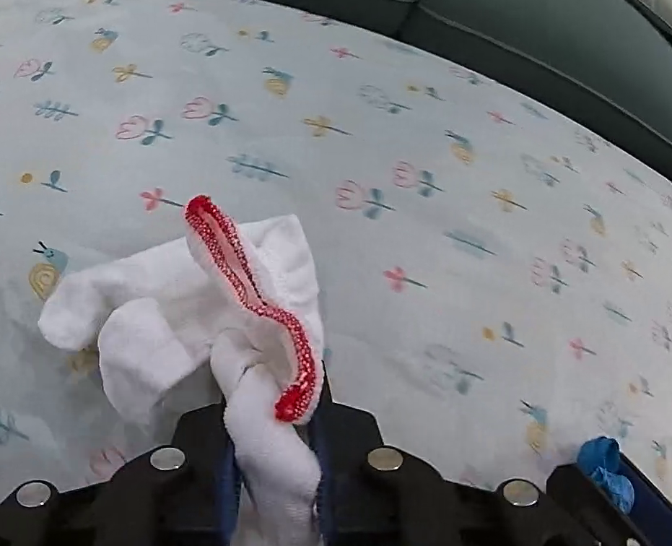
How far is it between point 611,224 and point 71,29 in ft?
1.073

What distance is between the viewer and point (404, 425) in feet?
0.476

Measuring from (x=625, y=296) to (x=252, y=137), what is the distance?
0.689 ft

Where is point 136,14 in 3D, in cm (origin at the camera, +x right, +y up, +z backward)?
(-10.6, 14.4, -19.8)

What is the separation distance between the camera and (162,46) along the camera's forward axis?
191 millimetres

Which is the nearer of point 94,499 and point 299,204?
point 94,499

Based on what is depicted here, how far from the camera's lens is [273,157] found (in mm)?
178

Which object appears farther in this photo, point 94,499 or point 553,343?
point 553,343

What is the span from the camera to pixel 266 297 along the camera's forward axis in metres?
0.103

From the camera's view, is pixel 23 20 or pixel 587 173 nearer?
pixel 23 20

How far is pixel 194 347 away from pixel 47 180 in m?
0.098

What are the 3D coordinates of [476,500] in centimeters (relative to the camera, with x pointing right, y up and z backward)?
(2.9, -4.4, -7.6)

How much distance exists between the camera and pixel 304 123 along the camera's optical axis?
0.628ft

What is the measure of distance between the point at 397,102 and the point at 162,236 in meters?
0.138

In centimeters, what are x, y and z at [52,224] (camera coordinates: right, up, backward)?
(-10.3, 1.7, -13.7)

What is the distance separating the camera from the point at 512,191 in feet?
0.695

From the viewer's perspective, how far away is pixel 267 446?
3.31 inches

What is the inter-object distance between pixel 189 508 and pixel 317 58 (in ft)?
0.703

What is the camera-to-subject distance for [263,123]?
0.185 meters

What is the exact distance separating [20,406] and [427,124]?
21.5cm

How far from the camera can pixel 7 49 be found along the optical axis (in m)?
0.165

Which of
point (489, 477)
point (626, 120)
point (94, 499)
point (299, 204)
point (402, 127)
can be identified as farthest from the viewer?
point (626, 120)

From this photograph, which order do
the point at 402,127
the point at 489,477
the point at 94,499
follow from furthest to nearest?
the point at 402,127 > the point at 489,477 > the point at 94,499
